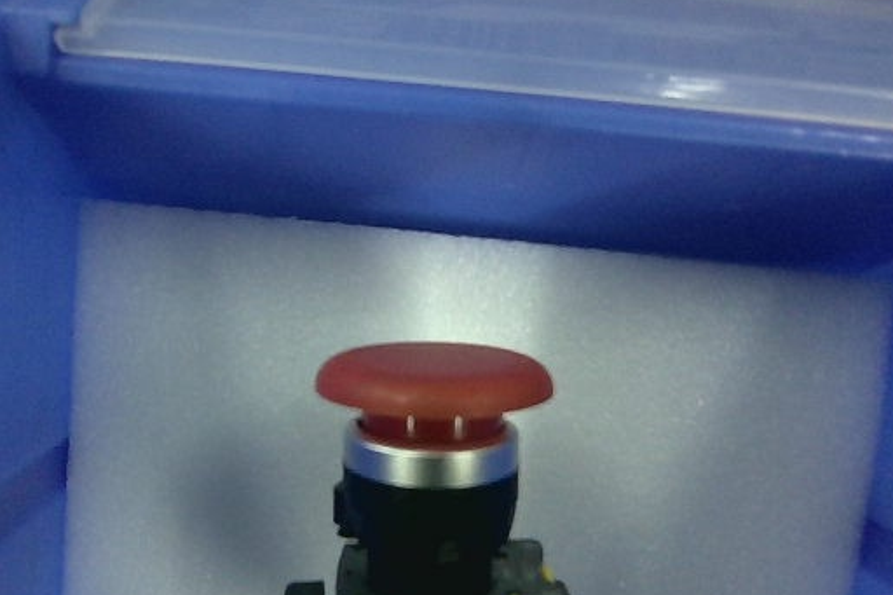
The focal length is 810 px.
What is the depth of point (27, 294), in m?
0.150
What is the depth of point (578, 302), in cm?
17.5
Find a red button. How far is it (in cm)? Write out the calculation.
Location: (421, 391)
Opposite edges: (320, 393), (550, 393)
Size in the image = 550 − 320 = 230 px
Real size ≈ 4.0 cm
Distance = focal length × real size ÷ size in the image = 810 × 4.0 ÷ 230 = 14.1 cm
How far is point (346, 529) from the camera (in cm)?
14.3
